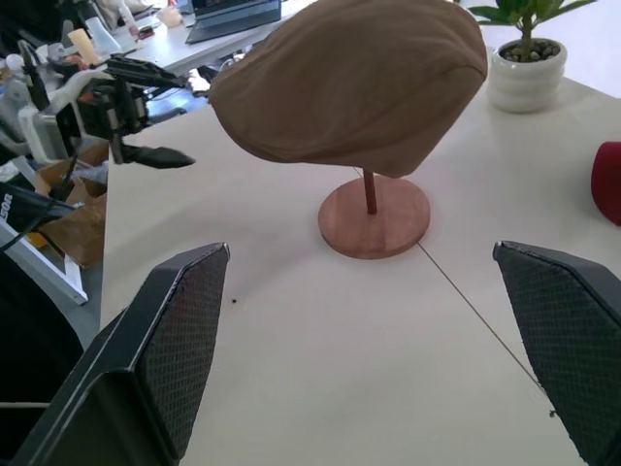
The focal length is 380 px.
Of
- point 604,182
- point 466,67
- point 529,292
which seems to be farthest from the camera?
point 604,182

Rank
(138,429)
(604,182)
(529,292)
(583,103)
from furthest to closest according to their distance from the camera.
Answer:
(583,103), (604,182), (529,292), (138,429)

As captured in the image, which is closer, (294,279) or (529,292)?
(529,292)

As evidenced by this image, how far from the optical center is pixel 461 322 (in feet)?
1.208

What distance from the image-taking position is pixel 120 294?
1.642ft

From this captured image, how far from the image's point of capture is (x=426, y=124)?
30.8cm

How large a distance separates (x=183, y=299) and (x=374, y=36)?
0.946 ft

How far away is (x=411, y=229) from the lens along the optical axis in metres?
0.456

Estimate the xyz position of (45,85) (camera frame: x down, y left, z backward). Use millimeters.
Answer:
(-135, 241, -347)

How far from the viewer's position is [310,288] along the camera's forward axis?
1.431 feet

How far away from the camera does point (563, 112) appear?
565 mm

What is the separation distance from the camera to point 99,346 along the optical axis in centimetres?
6.0

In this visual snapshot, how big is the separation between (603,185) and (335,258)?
315 mm

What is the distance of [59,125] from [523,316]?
0.391 m

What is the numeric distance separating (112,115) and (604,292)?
1.329ft

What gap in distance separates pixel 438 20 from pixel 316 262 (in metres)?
0.276

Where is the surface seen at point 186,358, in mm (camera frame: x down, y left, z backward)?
(24, 23, -72)

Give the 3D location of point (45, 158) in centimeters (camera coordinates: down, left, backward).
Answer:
(-6.9, 24.4, -35.1)

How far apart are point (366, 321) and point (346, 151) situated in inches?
7.02

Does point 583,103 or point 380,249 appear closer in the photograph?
point 380,249

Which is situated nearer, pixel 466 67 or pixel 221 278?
pixel 221 278

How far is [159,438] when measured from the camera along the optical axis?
64mm

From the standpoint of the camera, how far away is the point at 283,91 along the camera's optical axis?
12.39 inches
